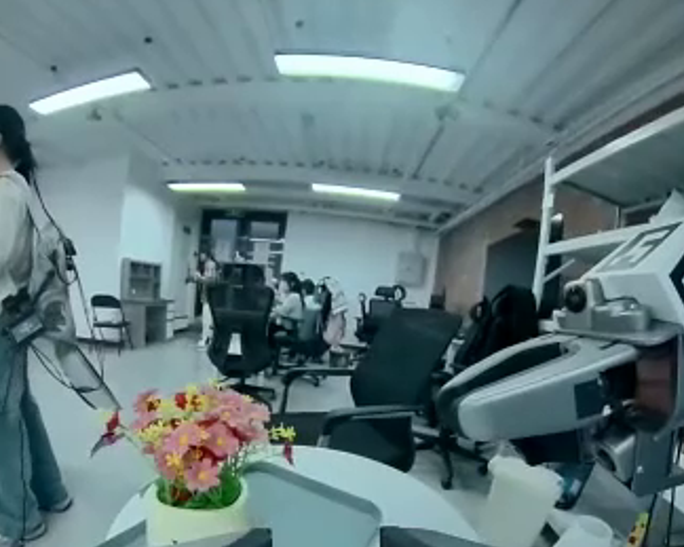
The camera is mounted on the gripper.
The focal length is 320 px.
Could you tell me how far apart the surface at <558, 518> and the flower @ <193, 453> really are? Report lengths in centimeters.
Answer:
As the crow flies, the surface at <558, 518> to the flower @ <193, 453> is 156.7 centimeters.
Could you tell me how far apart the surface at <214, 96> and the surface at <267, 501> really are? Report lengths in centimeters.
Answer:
As the crow flies, the surface at <214, 96> to the surface at <267, 501> is 362.4 centimeters.
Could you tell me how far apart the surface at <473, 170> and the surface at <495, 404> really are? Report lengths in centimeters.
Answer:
As the crow flies, the surface at <473, 170> to the surface at <495, 404> is 456.0 centimeters.
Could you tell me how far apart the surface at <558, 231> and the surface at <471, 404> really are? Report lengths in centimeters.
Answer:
As the crow flies, the surface at <558, 231> to the surface at <471, 404> is 213.8 centimeters.
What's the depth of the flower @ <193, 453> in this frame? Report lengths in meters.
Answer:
The distance from the camera to the flower @ <193, 453> is 0.219 meters.
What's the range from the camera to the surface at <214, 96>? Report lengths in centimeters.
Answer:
The estimated depth of the surface at <214, 96> from the camera is 306.5 centimeters.
